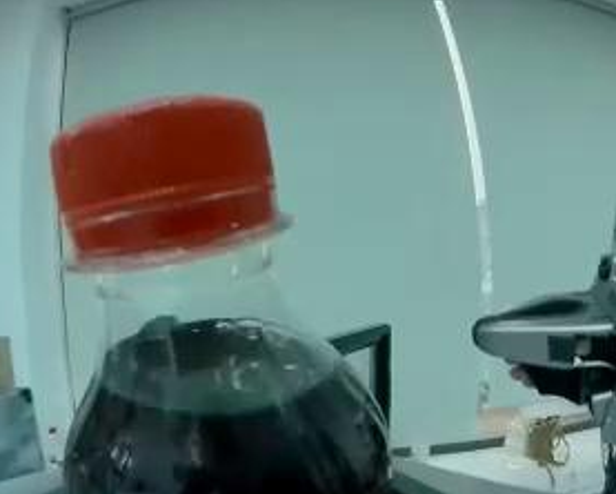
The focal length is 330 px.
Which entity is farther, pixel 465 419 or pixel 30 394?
pixel 465 419

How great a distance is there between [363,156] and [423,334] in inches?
26.70

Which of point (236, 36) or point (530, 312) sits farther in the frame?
point (236, 36)

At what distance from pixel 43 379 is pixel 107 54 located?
140.3 centimetres

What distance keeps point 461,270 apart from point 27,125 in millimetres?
1740

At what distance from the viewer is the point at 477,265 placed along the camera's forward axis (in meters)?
1.245

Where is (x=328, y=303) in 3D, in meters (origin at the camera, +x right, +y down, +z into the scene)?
(0.074, 0.199, 1.193)

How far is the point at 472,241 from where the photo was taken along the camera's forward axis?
1252 mm

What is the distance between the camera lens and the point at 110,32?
1237 mm

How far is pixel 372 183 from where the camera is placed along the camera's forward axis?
124.4cm

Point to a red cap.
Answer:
(170, 176)

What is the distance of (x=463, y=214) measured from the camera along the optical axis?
1258mm

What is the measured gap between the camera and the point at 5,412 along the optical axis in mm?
735

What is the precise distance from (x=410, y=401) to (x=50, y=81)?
1.969 m

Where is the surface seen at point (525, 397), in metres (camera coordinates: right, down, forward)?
(0.913, 0.568, 1.218)

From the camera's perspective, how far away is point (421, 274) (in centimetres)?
122.7

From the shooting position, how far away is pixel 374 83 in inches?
50.49
